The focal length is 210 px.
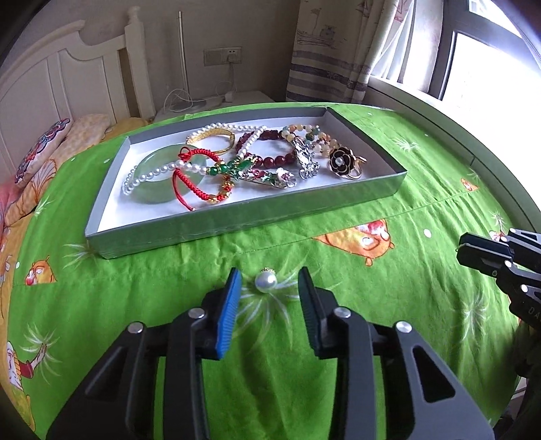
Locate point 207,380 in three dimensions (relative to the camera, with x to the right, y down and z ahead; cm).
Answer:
(-3.5, 8.9, 8.9)

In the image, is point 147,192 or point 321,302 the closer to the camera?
point 321,302

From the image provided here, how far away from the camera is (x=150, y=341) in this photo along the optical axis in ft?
0.204

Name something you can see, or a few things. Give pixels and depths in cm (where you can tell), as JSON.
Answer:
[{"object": "black flower ring", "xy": [343, 162]}, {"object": "white pearl earring", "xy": [265, 281], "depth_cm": 12.2}, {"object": "grey tray", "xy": [236, 220], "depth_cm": 14.7}, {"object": "jade bangle", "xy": [160, 179]}]

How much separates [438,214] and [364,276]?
0.140 m

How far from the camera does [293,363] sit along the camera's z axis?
0.099 meters

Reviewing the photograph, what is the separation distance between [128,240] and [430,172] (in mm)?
371

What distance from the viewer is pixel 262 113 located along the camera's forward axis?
0.843ft

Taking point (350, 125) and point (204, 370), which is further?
point (350, 125)

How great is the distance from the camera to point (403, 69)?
0.487 m

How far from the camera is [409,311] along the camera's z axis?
116 millimetres

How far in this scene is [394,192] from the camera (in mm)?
191

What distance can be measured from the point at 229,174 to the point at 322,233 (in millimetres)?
96

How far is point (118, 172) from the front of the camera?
0.589 ft

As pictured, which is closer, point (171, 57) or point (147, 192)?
point (147, 192)

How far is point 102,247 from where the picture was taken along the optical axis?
12.0 centimetres

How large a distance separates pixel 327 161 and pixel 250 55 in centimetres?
90.8

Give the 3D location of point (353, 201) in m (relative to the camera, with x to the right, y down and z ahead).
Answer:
(0.076, -0.019, 0.176)
